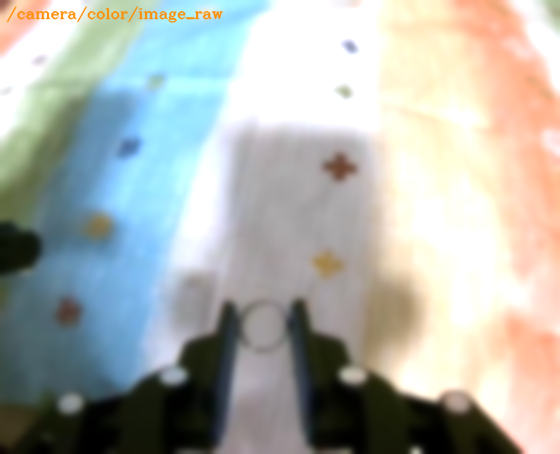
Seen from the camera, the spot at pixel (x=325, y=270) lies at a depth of 6.9 inches.
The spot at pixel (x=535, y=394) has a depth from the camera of 5.5 inches.
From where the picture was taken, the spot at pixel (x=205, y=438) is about 2.5 inches away.
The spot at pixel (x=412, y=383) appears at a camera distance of 5.9 inches.
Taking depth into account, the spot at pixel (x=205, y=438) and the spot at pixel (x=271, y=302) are 4.1 inches apart.
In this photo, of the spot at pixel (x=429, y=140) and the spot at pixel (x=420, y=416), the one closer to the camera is the spot at pixel (x=420, y=416).
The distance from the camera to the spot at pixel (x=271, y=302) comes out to 6.6 inches.
